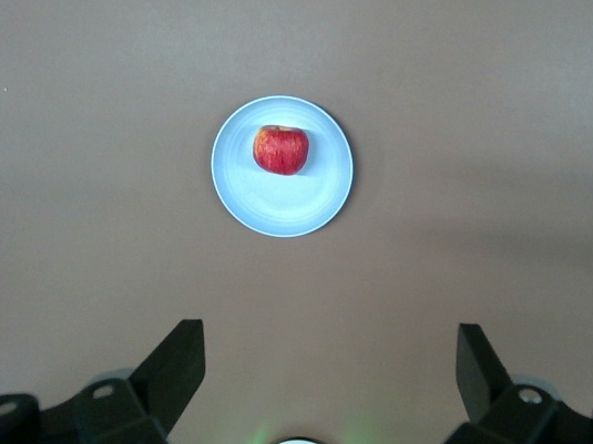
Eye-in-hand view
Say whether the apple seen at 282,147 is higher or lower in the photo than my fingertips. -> Higher.
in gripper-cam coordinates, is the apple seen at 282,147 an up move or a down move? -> up
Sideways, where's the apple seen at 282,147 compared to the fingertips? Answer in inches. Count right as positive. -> -3.4
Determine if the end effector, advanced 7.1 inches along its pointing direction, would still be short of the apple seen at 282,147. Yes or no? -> Yes.
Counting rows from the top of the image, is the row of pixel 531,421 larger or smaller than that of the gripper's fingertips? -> Larger.
